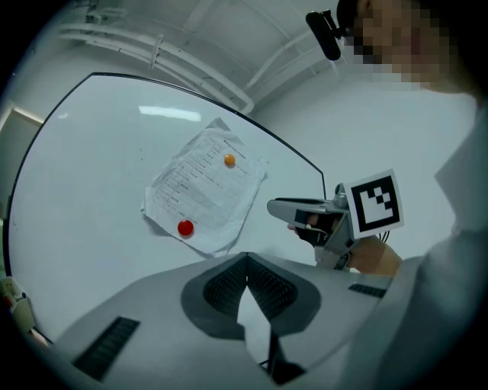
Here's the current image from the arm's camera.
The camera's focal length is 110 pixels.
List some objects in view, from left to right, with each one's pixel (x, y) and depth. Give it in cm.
- red round magnet: [185, 228]; 19.7 cm
- white paper sheet: [213, 182]; 25.4 cm
- orange round magnet: [229, 159]; 28.0 cm

